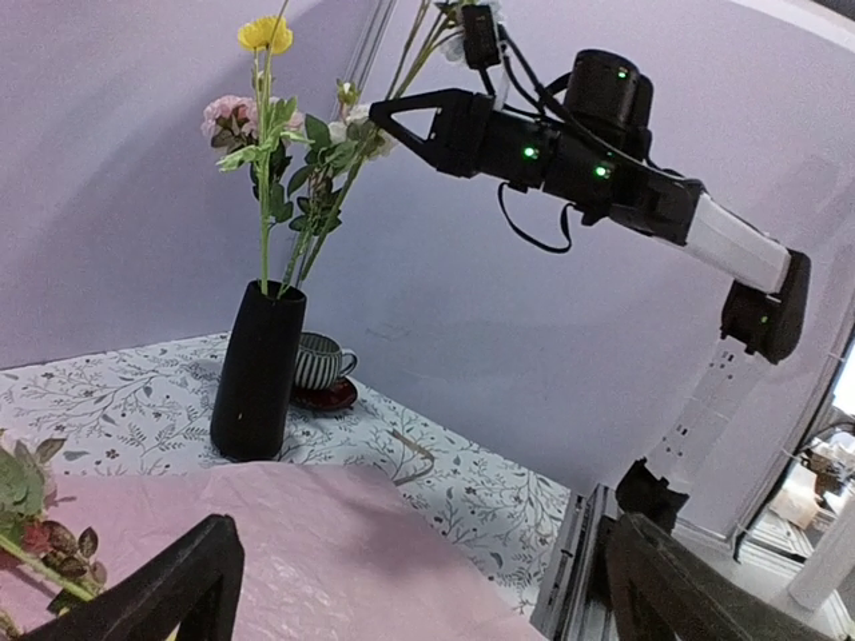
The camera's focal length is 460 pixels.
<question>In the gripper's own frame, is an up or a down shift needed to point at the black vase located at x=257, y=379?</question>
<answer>Go down.</answer>
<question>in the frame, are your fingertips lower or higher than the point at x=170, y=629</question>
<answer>The fingertips are higher in the frame.</answer>
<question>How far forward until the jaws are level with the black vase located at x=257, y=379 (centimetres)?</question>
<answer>34.3 centimetres in the pointing direction.</answer>
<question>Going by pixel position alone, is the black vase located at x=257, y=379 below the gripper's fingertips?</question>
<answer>No.</answer>
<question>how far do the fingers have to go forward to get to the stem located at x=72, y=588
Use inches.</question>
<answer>Close to 2.1 inches.</answer>
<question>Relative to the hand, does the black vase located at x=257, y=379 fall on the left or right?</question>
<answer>Pretty sure it's left.</answer>
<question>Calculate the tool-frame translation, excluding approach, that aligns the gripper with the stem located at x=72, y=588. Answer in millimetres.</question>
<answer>You'd move 264 millimetres to the left and 196 millimetres down.</answer>
